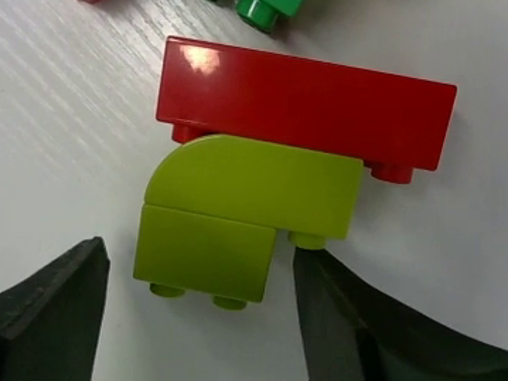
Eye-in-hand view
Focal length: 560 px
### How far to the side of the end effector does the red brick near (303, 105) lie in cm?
right 2.4 cm

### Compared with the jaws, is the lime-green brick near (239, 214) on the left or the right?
right

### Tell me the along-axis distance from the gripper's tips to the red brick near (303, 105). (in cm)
1.0 cm

